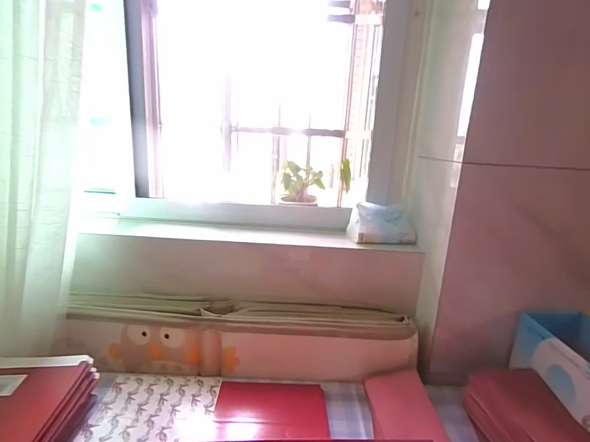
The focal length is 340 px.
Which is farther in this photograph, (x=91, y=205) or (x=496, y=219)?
(x=91, y=205)

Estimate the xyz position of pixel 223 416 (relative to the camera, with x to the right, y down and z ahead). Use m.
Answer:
(-0.111, 0.303, 0.523)

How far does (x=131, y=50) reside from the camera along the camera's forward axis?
2.426 feet

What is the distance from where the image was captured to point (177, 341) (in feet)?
2.033

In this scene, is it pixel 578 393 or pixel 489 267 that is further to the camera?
pixel 489 267

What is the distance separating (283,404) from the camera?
0.557 m

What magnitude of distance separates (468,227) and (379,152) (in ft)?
0.908

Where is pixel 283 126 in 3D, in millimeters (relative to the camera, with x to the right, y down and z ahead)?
(-38, -308, 1097)

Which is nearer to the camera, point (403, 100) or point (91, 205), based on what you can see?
point (91, 205)

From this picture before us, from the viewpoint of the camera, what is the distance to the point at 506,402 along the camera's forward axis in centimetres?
48.5

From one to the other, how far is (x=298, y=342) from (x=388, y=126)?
500mm

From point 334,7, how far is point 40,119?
0.885 metres

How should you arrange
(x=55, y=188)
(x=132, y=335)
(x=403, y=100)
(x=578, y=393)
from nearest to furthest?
(x=578, y=393) < (x=55, y=188) < (x=132, y=335) < (x=403, y=100)

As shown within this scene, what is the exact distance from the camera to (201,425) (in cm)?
50.4

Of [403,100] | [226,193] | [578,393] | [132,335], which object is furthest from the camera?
[226,193]

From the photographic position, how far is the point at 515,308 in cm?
60.7

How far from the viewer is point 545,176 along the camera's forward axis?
0.529m

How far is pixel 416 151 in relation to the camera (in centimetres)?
75.2

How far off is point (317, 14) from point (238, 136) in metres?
0.449

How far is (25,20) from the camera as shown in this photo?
0.491m

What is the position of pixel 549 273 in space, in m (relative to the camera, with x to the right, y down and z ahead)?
(0.446, 0.091, 0.593)

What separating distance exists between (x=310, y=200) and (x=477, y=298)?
20.27 inches

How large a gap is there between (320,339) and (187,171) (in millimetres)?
623
